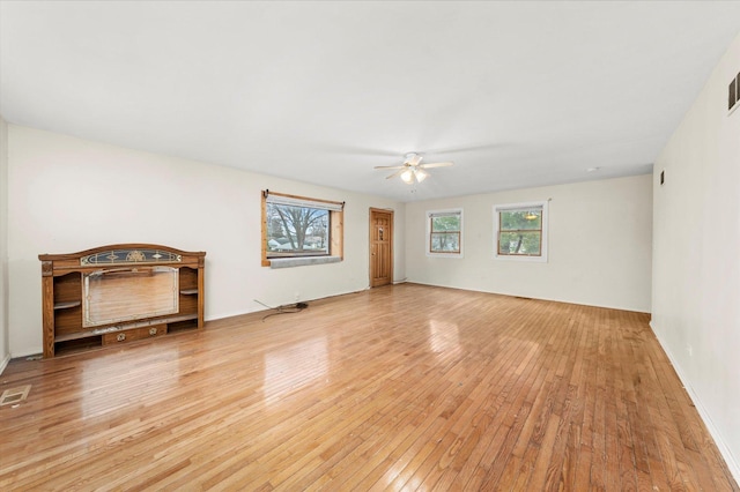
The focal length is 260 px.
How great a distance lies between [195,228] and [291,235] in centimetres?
176

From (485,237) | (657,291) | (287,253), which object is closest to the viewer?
(657,291)

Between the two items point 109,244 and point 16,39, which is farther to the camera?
point 109,244

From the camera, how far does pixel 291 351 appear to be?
2.87 meters

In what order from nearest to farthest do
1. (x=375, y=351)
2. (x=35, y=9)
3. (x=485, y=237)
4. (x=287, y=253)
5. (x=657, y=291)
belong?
1. (x=35, y=9)
2. (x=375, y=351)
3. (x=657, y=291)
4. (x=287, y=253)
5. (x=485, y=237)

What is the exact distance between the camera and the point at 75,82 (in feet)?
6.25

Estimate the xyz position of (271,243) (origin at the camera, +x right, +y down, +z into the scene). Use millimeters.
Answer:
(-1862, -54, 4922)

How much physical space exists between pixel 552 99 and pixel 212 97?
8.98 feet

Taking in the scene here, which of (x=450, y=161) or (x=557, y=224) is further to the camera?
(x=557, y=224)

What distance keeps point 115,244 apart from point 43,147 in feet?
3.88

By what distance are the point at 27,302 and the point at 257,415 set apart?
3.02 m

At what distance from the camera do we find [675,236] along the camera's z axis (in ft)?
8.60

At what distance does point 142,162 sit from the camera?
3.41m

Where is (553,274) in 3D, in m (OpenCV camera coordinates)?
(3.74, 0.58, 5.33)

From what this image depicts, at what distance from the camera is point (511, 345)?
3045 mm

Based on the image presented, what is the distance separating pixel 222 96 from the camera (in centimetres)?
209

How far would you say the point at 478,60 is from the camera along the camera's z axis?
1.65 metres

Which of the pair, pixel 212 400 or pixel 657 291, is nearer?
pixel 212 400

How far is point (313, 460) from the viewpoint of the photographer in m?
1.45

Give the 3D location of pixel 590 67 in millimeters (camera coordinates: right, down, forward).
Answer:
(1441, -1169, 1710)

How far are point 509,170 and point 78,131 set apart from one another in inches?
218

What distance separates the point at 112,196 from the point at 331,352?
3287 millimetres

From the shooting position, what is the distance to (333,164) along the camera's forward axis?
3938mm
